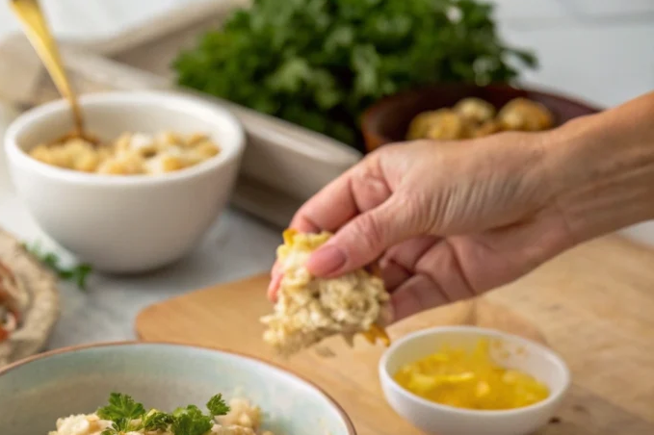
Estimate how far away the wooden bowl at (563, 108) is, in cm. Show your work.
Endpoints: (362, 138), (599, 107)
Physical size: about 13.8 cm
Size in the image = sqrt((599 - 362)^2 + (138 - 107)^2) = 239 px
Focal length: about 1490 px
Distance = focal length * physical size / size in the image = 1490 * 13.8 / 239 = 86.0 cm
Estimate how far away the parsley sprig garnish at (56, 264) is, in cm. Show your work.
Endpoints: (26, 247), (90, 274)
Physical size: about 3.8 cm
Size in the image = sqrt((90 - 26)^2 + (274 - 247)^2) = 69 px
Distance = focal length * physical size / size in the image = 1490 * 3.8 / 69 = 82.1 cm
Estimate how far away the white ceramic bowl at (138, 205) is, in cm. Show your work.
Endpoints: (3, 147), (245, 147)
Physical size: about 12.7 cm
Size in the image = 245 - 3 = 242 px
Distance = focal length * physical size / size in the image = 1490 * 12.7 / 242 = 78.2 cm
